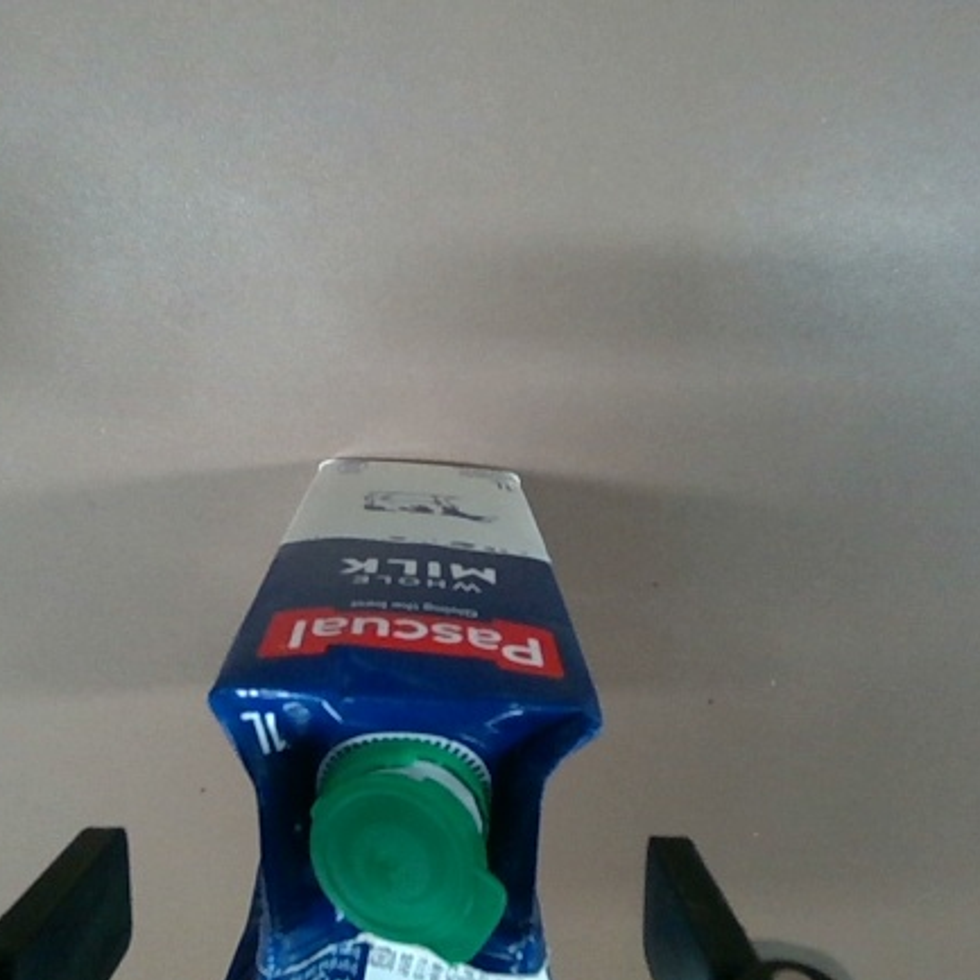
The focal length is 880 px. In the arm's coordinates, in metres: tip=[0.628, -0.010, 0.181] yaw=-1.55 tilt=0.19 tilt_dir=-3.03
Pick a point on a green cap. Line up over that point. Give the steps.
Green cap: at (399, 815)
Spot straight below the gripper: (388, 884)
Offset right in the image ≈ 0.003 m
Offset up in the image ≈ 0.025 m
Image right, in the arm's axes = (cos(yaw), sin(yaw)) = (cos(-1.55), sin(-1.55)) = (0.021, -1.000)
Image up, in the arm's axes = (-sin(yaw), cos(yaw)) = (1.000, 0.021)
Move = offset right · image right + offset up · image up = 0.003 · (0.021, -1.000) + 0.025 · (1.000, 0.021) = (0.025, -0.002) m
New position = tip + move = (0.628, -0.010) + (0.025, -0.002) = (0.653, -0.012) m
Distance to move = √(0.025² + (-0.002)²) = 0.025 m
Lined up before the move (within 0.02 m)? 0.025 ≥ 0.02, so no
